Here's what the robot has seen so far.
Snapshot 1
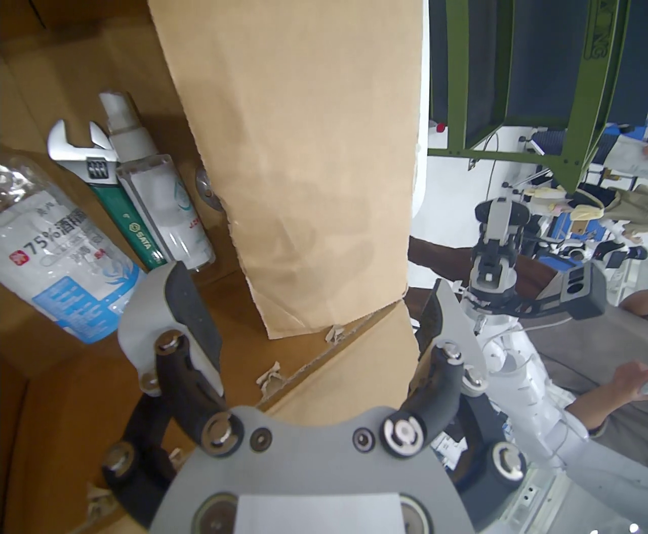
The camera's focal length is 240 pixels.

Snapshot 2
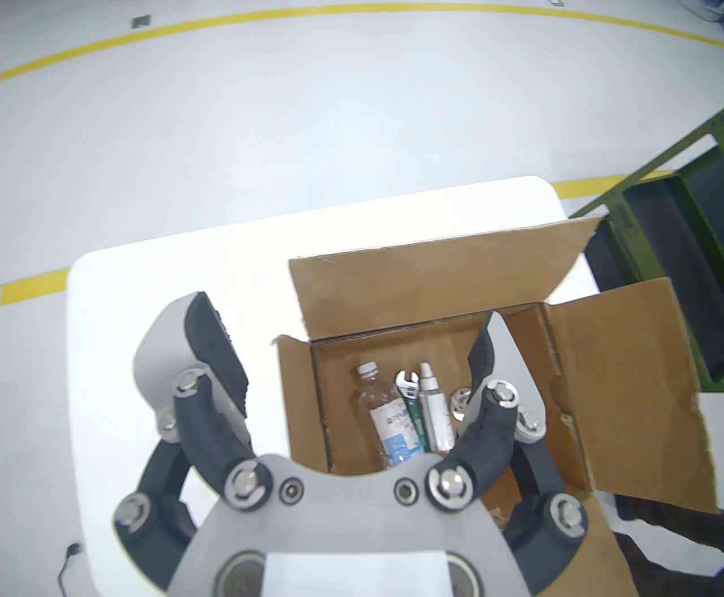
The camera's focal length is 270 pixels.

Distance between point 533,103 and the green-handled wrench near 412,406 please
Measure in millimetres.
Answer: Roughly 1915 millimetres
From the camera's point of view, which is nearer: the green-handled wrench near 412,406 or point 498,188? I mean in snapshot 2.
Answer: The green-handled wrench near 412,406
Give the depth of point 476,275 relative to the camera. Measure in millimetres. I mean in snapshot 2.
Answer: Roughly 276 millimetres
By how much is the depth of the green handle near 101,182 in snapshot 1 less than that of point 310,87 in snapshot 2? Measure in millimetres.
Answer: 1196 millimetres
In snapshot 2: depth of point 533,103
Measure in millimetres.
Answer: Roughly 1461 millimetres
